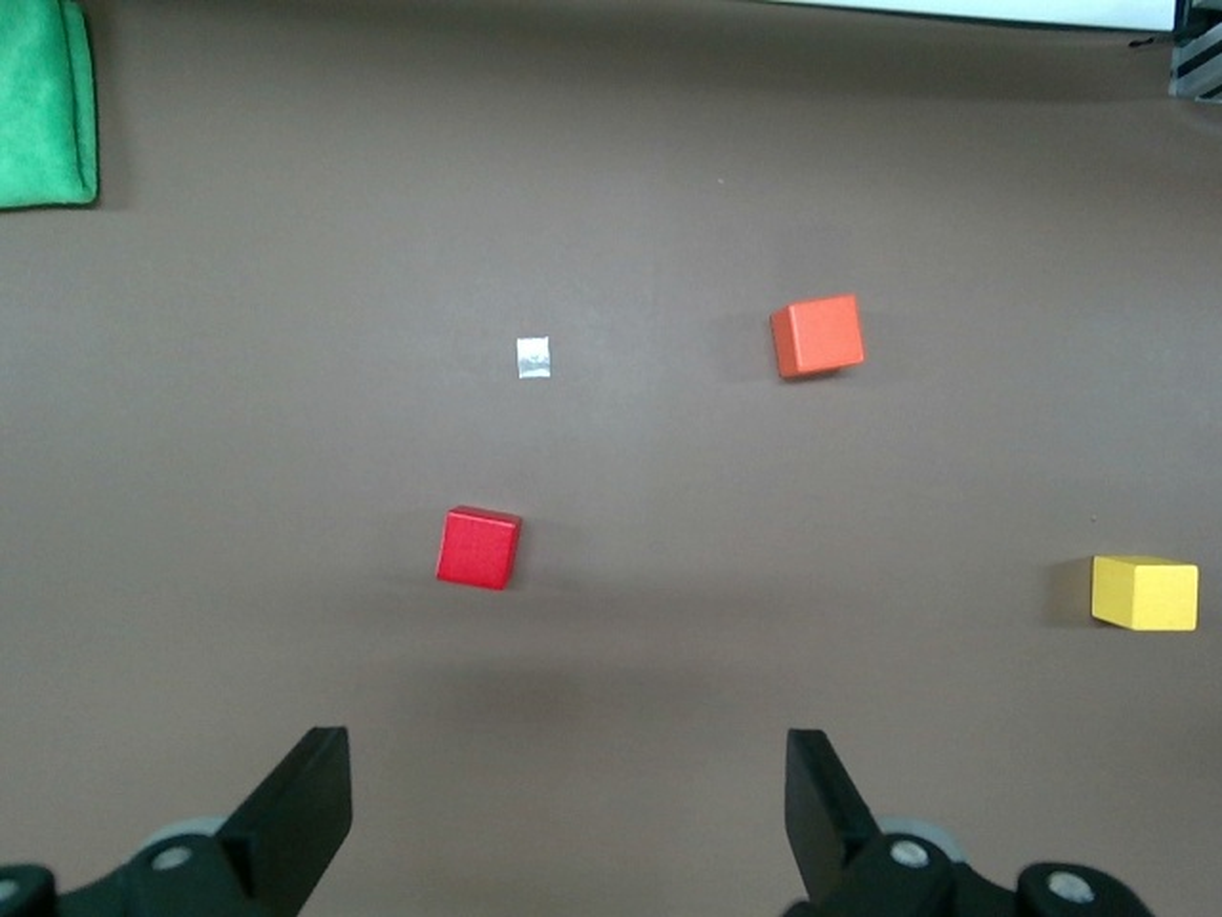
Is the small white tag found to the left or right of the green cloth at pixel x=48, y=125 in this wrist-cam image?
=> Right
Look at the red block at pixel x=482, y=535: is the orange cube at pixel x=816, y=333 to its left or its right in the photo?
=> Right
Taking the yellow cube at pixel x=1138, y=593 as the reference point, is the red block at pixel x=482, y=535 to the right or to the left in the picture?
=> Left
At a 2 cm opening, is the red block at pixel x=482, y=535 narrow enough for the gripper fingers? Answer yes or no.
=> No
